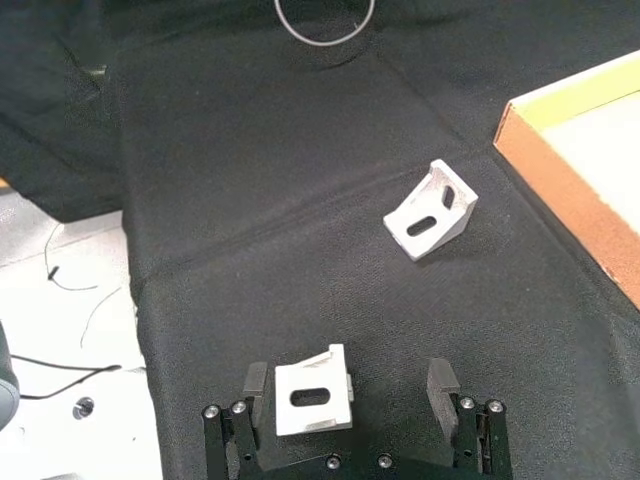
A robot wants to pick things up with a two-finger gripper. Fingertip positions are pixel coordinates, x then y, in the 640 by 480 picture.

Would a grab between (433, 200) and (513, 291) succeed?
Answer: No

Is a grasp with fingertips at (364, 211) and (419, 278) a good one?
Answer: No

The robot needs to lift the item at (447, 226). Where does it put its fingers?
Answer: [[400, 183], [472, 248]]

